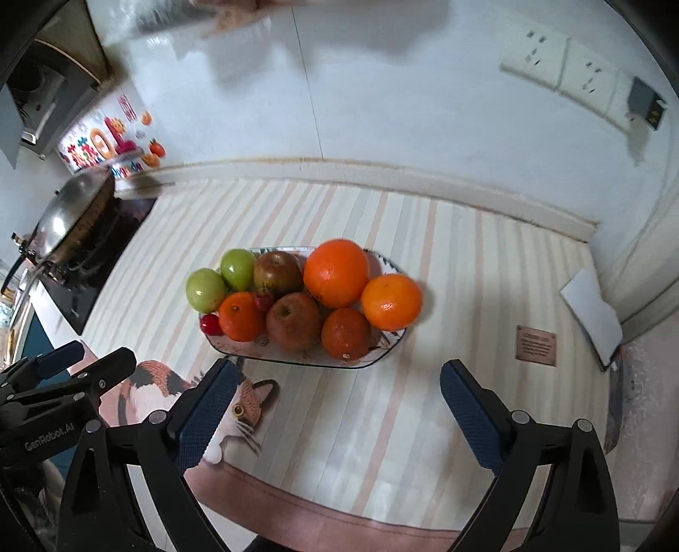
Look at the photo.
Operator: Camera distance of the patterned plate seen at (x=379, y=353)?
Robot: 27.4 cm
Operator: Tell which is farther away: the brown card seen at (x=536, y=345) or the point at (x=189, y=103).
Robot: the point at (x=189, y=103)
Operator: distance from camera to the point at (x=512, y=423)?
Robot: 6.5 cm
